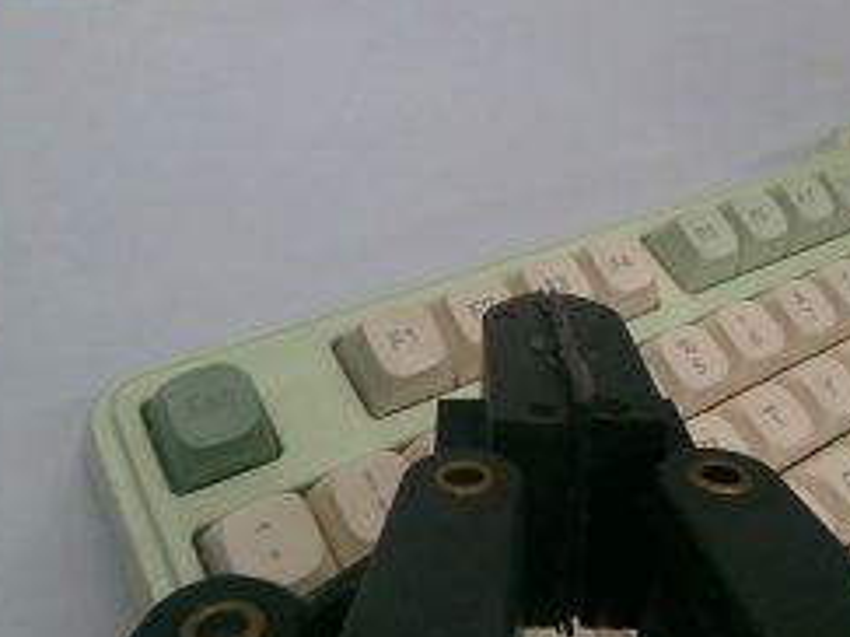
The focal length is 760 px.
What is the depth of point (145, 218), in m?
0.210
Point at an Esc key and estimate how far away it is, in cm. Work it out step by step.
Location: (211, 421)
Opposite edges: (187, 371), (229, 475)
Size in the image = √((229 − 187)² + (475 − 371)²) = 112 px
Real size ≈ 1.9 cm
Depth = focal length × real size / size in the image = 760 × 1.9 / 112 = 12.9 cm
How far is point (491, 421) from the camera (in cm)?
7.8
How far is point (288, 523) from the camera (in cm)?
12.1
